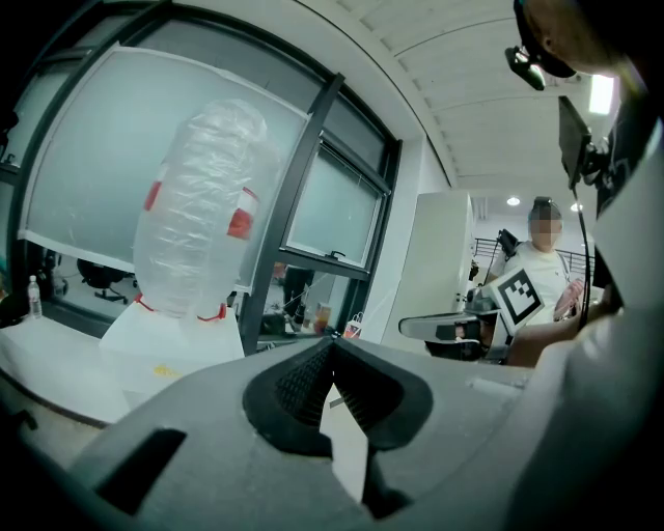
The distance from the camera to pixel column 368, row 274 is 1393 mm.
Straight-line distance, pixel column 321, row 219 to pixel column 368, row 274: 663 mm.
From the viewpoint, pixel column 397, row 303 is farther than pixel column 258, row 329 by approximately 340 mm.
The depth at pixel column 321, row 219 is 1073 mm.
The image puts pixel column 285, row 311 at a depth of 1208 mm.
